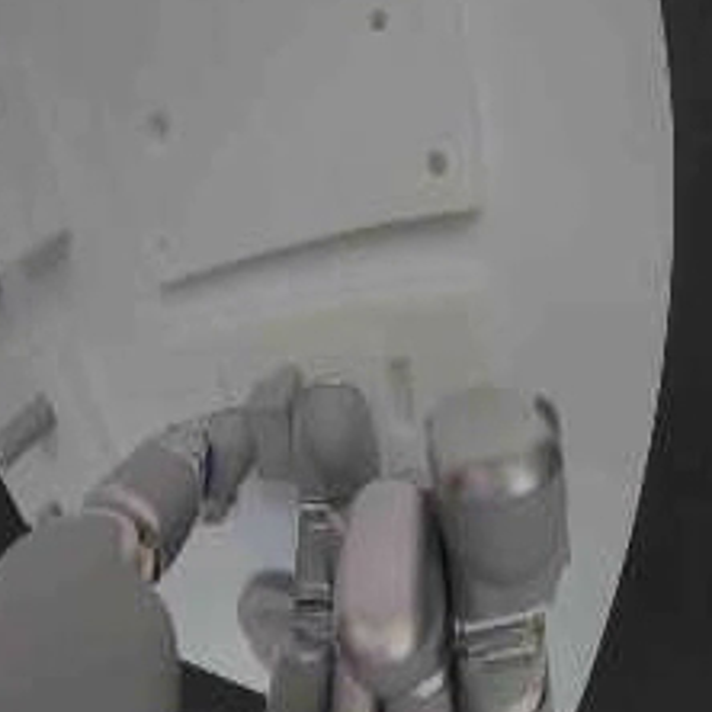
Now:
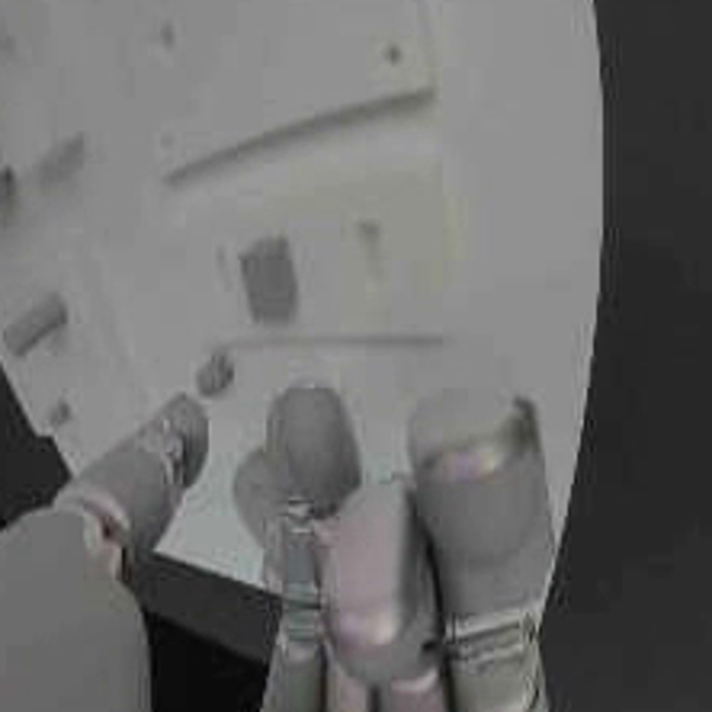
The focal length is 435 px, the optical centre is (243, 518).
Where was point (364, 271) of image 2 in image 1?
[390, 409]
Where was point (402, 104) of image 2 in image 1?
[440, 217]
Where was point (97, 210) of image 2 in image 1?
[87, 313]
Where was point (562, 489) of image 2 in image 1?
[595, 623]
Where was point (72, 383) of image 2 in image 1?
[65, 487]
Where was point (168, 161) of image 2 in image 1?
[164, 271]
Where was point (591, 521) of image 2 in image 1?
[621, 646]
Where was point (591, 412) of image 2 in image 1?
[629, 546]
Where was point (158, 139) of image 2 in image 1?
[152, 245]
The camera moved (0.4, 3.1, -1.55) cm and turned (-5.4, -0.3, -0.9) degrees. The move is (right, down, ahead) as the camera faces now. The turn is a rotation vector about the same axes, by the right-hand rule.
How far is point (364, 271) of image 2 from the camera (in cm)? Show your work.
Match in image 1: (390, 409)
Lens distortion: too large to triangulate
Depth by eye ≈ 13.7 cm
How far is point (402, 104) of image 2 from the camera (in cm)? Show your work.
Match in image 1: (440, 217)
Lens distortion: too large to triangulate
Depth by eye ≈ 10.5 cm
